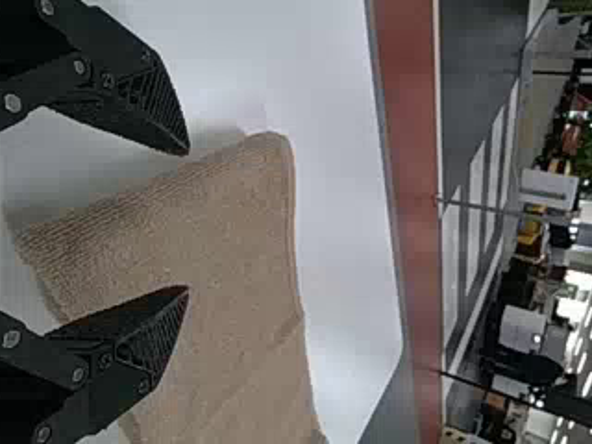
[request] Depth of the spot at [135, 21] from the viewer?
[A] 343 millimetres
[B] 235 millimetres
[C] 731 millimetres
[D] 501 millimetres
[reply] B
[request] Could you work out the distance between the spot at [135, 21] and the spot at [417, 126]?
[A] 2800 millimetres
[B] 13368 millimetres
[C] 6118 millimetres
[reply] A
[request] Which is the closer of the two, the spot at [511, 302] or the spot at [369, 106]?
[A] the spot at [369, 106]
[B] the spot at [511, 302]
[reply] A
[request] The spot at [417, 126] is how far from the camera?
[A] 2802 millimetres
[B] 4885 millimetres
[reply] A
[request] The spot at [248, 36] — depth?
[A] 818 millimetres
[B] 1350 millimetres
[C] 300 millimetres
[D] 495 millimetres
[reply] C
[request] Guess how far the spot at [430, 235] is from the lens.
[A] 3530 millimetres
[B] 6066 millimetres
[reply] A
